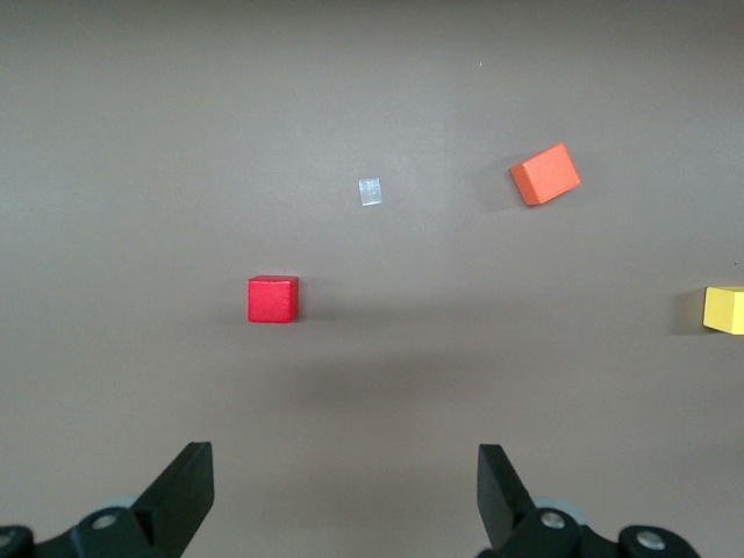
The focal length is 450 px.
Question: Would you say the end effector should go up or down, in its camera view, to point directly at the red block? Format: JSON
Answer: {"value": "up"}

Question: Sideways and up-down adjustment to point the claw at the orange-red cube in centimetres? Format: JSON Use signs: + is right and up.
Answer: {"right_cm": 19.0, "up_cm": 15.0}

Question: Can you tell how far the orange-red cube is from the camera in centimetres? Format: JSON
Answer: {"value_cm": 47.8}

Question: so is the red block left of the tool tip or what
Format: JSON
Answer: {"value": true}

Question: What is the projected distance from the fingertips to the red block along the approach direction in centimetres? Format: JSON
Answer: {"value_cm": 33.1}

